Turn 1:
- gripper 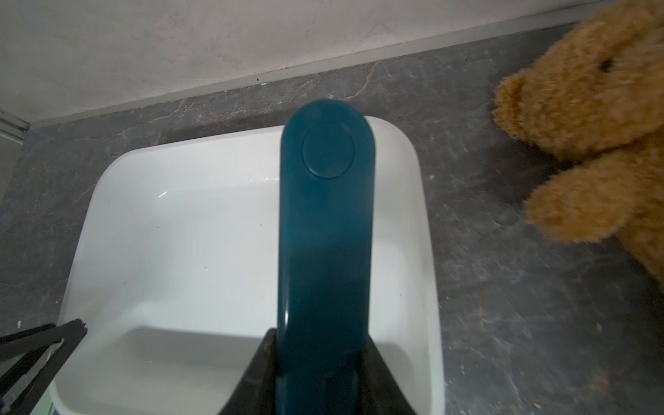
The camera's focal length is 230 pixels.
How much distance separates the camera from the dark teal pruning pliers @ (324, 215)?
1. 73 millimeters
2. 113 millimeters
1.
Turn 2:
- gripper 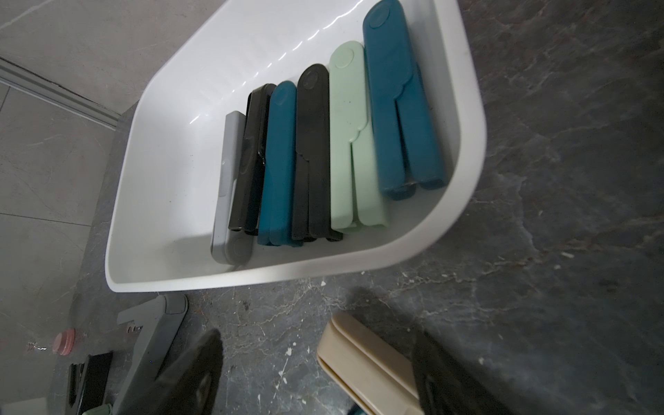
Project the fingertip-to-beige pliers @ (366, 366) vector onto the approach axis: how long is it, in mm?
18 millimeters
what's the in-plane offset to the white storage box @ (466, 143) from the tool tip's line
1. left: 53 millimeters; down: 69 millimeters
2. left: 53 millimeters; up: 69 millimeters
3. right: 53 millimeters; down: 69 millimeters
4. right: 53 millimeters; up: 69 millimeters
4.
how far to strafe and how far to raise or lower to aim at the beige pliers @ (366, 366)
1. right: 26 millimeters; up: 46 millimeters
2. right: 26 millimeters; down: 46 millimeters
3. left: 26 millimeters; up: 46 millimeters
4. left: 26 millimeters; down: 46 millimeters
2.
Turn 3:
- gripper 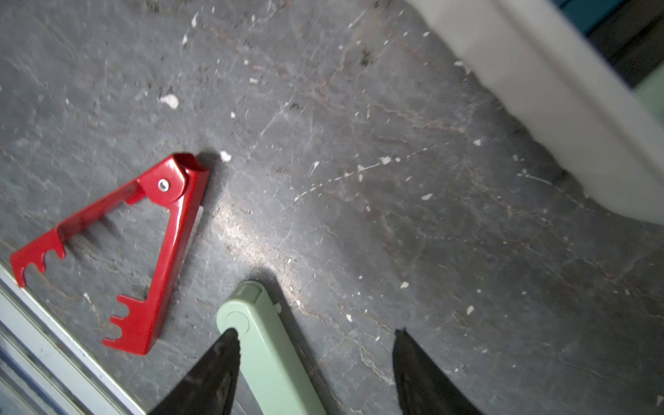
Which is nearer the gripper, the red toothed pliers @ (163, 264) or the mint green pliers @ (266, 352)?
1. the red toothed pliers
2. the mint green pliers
2.
